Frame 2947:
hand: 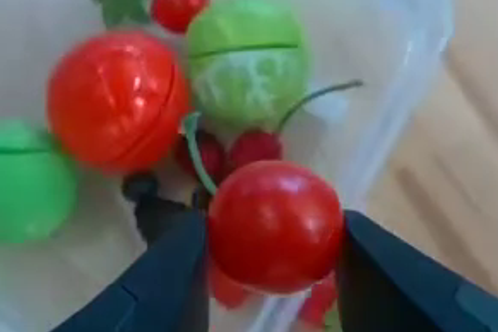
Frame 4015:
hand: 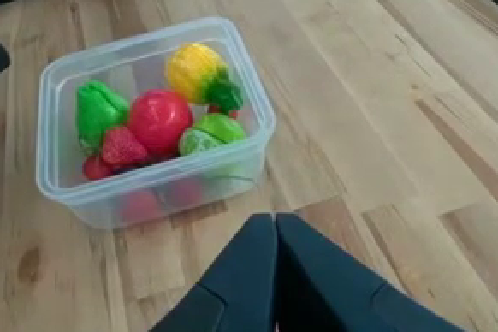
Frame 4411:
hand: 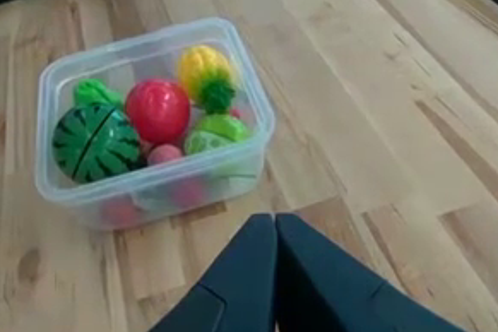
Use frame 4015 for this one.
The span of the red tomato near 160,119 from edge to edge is 1.9 inches.
